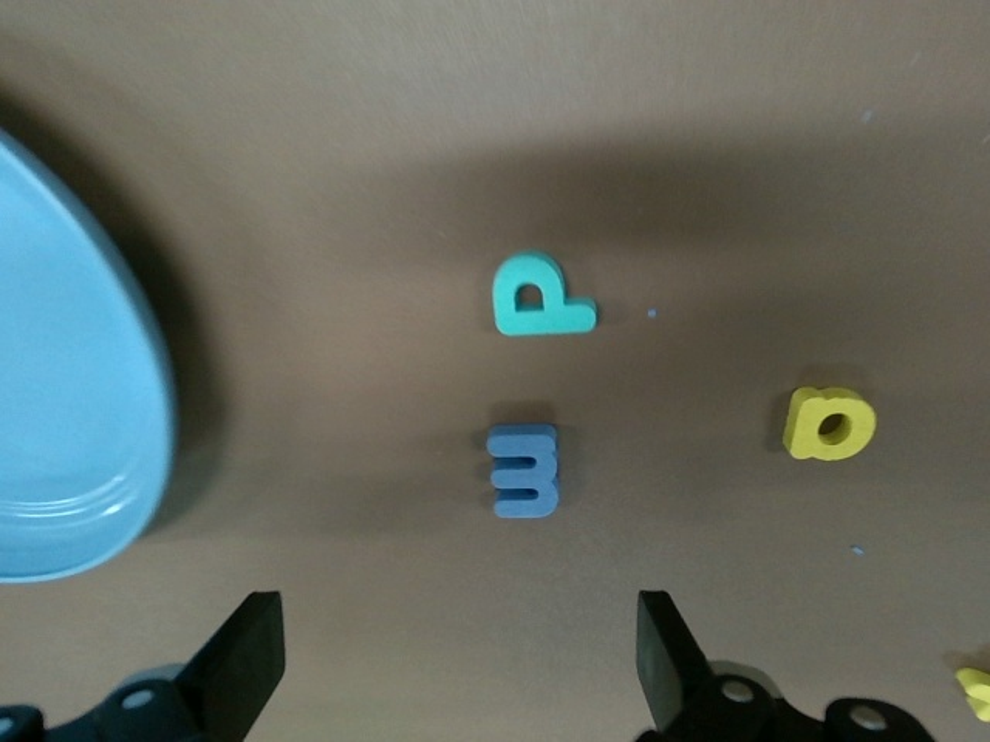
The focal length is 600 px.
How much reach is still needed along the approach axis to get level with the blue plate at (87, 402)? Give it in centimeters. 5.6 centimeters.
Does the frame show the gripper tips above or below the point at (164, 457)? Below.
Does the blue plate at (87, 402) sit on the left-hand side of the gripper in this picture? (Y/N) Y.
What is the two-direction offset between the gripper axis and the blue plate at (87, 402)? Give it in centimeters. Left: 14.0 centimeters / up: 4.8 centimeters.
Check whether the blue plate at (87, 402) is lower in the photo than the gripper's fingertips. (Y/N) N.
